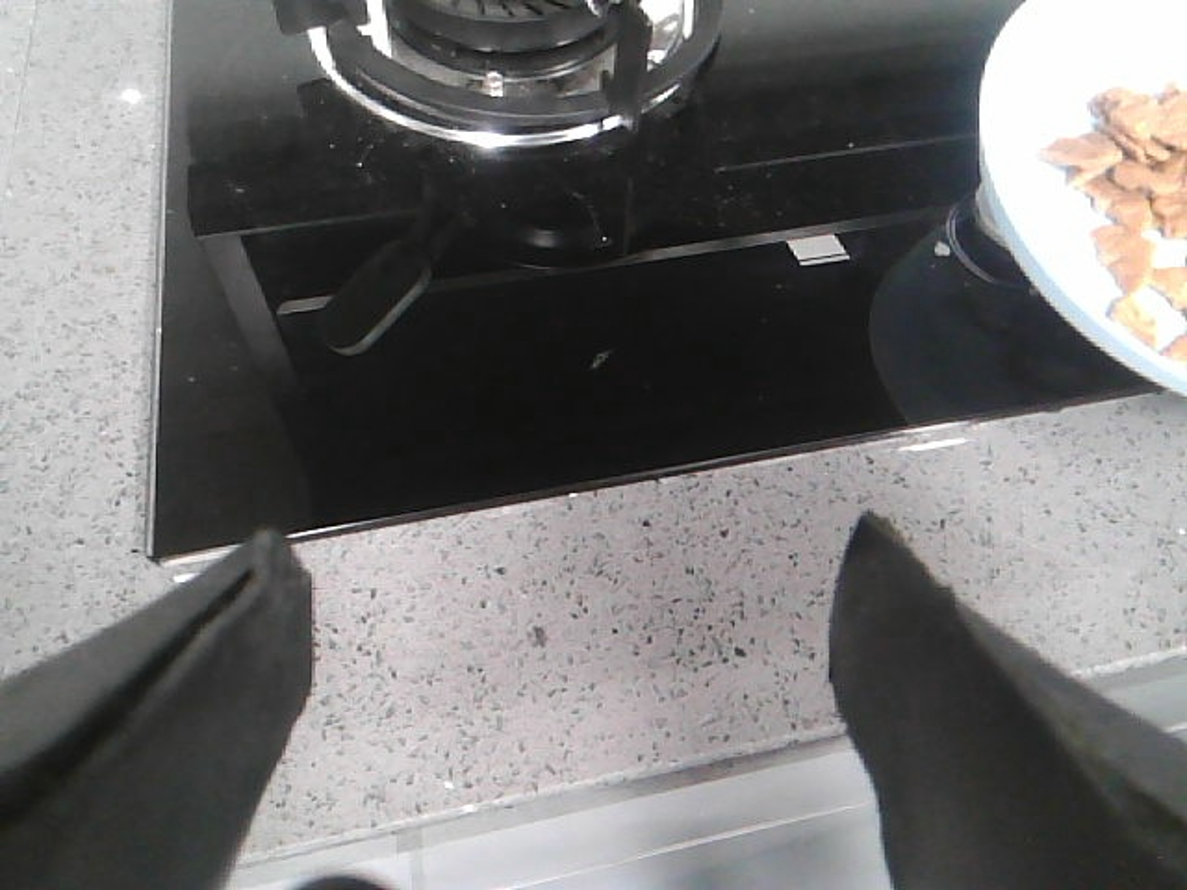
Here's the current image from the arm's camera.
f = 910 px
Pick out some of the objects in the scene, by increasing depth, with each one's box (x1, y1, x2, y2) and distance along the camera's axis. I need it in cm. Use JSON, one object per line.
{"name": "brown food piece", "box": [1109, 295, 1157, 347], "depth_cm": 30.5}
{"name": "brown food piece", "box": [1092, 226, 1154, 295], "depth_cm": 31.6}
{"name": "brown food piece", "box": [1104, 195, 1155, 232], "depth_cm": 32.3}
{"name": "brown food piece", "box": [1111, 159, 1181, 197], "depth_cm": 32.6}
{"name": "brown food piece", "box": [1040, 132, 1124, 178], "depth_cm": 32.8}
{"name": "brown food piece", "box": [1078, 174, 1130, 213], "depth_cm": 32.8}
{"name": "brown food piece", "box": [1102, 122, 1168, 163], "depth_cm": 32.9}
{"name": "brown food piece", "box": [1105, 95, 1161, 143], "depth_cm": 33.3}
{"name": "brown food piece", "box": [1089, 87, 1144, 119], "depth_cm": 33.6}
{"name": "black gas stove", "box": [152, 0, 1141, 556], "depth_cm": 33.7}

